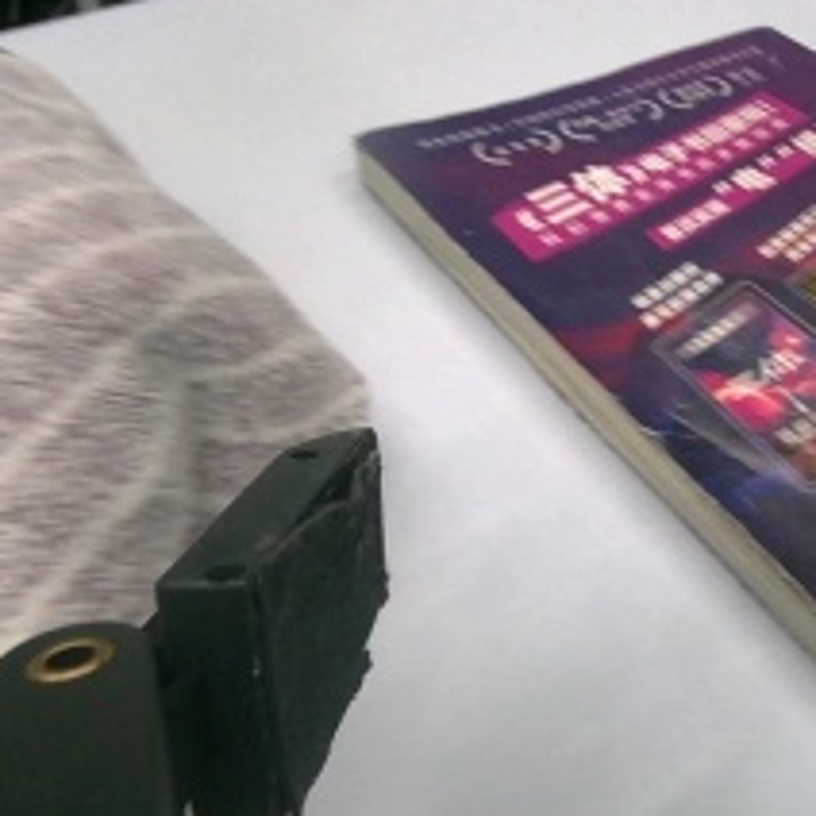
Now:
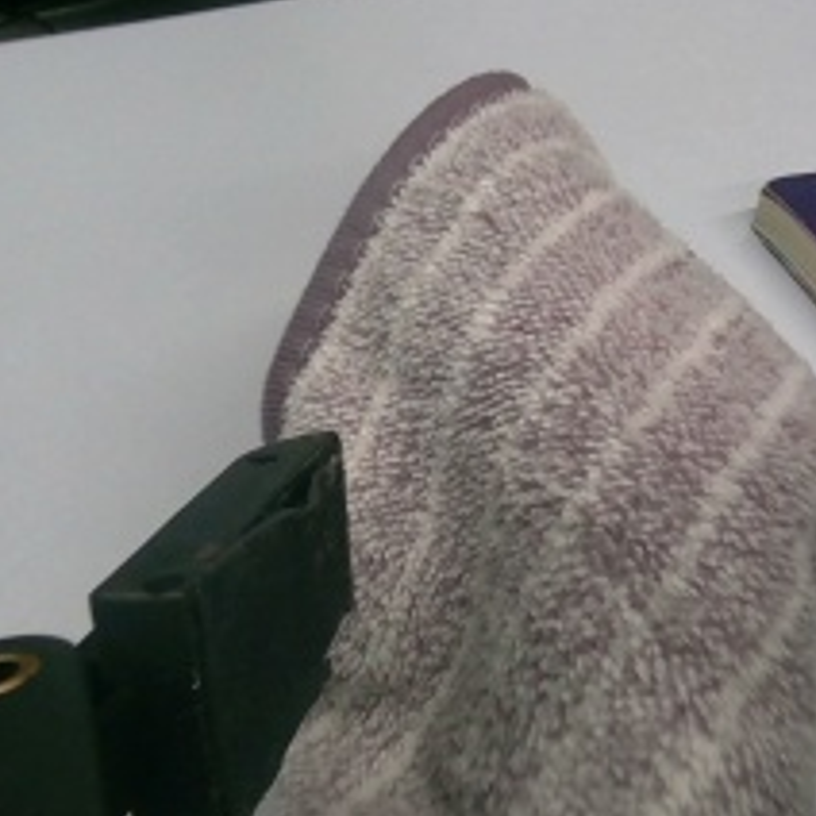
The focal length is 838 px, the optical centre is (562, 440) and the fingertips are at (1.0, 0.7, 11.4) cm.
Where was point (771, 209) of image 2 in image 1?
[364, 160]
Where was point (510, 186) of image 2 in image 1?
out of view
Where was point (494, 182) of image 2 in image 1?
out of view
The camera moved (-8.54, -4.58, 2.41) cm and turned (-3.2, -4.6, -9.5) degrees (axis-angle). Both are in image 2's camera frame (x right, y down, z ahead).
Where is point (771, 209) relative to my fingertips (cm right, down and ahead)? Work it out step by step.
Same point in image 1: (364, 160)
Lens distortion: small
With the camera's turn undone = (364, 160) rotated by (3.2, 4.6, 9.5) degrees = (483, 88)
Disparity in x = 483 − 771 = -288 px
Pixels from centre = 483 − 562 = -79 px
Depth = (focal length × move right − pixels from centre × move ahead) ÷ disparity = (838 × (-8.54) − (-79) × 2.41) ÷ (-288) = (-7156.52 − (-190.39)) ÷ (-288) = -6966.13 ÷ (-288) = 24.2 cm
Right of the camera = (x − centre x) × depth ÷ focal length = (771 − 562) × 24.2 ÷ 838 = 6.0 cm
Down from the camera = (y − centre y) × depth ÷ focal length = (209 − 440) × 24.2 ÷ 838 = -6.7 cm
Offset = (right, down, depth) − fingertips = (6.0, -6.7, 24.2) − (1.0, 0.7, 11.4) = (5.0, -7.4, 12.8) cm
Between the fingers? no
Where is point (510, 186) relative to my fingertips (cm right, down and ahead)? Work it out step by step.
Same point in image 1: out of view, so can't triangulate
Estimated depth ≈ 12.6 cm
Right of the camera = (x − centre x) × depth ÷ focal length = (510 − 562) × 12.6 ÷ 838 = -0.8 cm
Down from the camera = (y − centre y) × depth ÷ focal length = (186 − 440) × 12.6 ÷ 838 = -3.8 cm
Offset = (right, down, depth) − fingertips = (-0.8, -3.8, 12.6) − (1.0, 0.7, 11.4) = (-1.8, -4.5, 1.2) cm
Between the fingers? no
